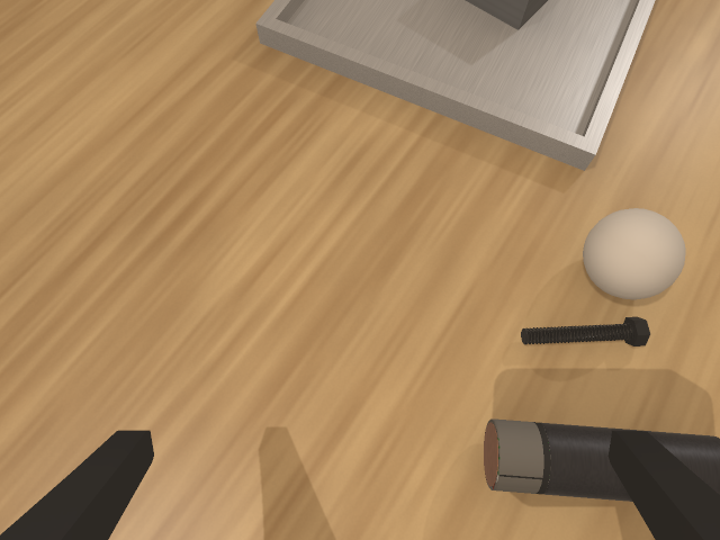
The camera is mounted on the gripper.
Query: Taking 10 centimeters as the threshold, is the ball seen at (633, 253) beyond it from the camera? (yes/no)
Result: yes
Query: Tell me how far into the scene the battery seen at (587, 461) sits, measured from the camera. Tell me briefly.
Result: 15 centimeters from the camera.
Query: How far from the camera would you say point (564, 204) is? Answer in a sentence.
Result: It's about 21 centimeters away.
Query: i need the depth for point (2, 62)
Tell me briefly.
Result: Roughly 24 centimeters from the viewpoint.
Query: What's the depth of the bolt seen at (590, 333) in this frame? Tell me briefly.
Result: Around 18 centimeters.
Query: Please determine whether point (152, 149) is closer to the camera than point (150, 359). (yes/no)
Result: no
